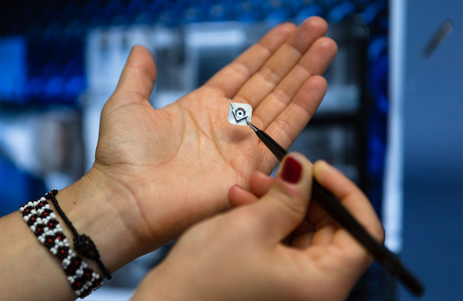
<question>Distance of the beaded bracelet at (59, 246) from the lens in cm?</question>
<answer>18.7 centimeters</answer>
